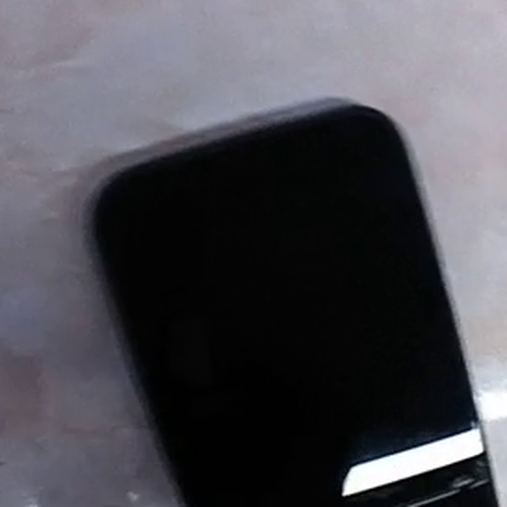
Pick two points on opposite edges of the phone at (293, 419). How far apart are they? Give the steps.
True span ≈ 7.2 cm
Edge pixels: (167, 460), (464, 366)
Apparent span = √((464 - 167)² + (460 - 366)²) = 312 px
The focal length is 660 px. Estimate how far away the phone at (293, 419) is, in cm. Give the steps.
Distance = focal length · true span / apparent span = 660 · 7.2 / 312 = 15.2 cm
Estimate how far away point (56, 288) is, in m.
0.137
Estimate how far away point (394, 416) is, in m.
0.149
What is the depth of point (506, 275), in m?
0.155
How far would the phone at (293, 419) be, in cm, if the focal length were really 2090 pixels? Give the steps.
Distance = focal length · true span / apparent span = 2090 · 7.2 / 312 = 48.2 cm
